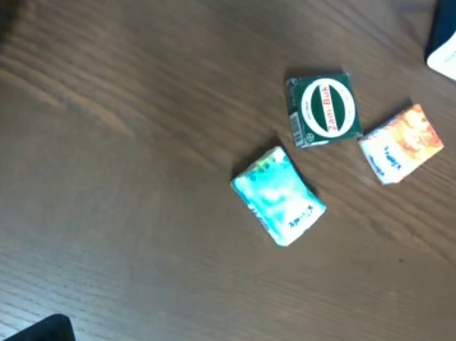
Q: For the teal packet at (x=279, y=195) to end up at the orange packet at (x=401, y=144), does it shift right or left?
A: right
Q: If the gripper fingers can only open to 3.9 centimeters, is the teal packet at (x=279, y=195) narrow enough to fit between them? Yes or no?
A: No.
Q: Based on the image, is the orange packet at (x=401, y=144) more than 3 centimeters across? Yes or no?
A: Yes.
